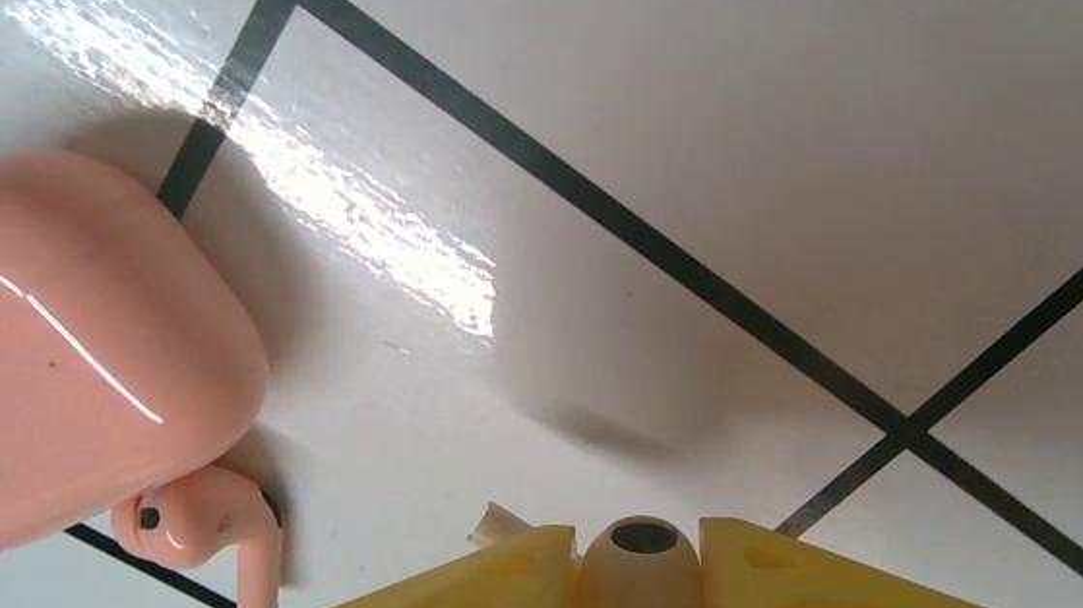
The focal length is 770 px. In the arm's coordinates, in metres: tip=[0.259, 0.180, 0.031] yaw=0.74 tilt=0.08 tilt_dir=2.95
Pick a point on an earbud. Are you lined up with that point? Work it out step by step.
Earbud: at (640, 593)
Spot straight below the gripper: (636, 561)
Gap right in the image ≈ 0.000 m
Gap up in the image ≈ 0.006 m (measured parallel to the ground, though from here the point appears below the landing spot)
Image right, in the arm's axes = (cos(yaw), sin(yaw)) = (cos(0.74), sin(0.74)) = (0.738, 0.674)
Image up, in the arm's axes = (-sin(yaw), cos(yaw)) = (-0.674, 0.738)
Move = gap right · image right + gap up · image up = 0.000 · (0.738, 0.674) + 0.006 · (-0.674, 0.738) = (-0.004, 0.004) m
Goal = tip + move = (0.259, 0.180) + (-0.004, 0.004) = (0.255, 0.184) m
Distance to move = √((-0.004)² + 0.004²) = 0.006 m
Lined up (within 0.02 m)? 0.006 < 0.02, so yes
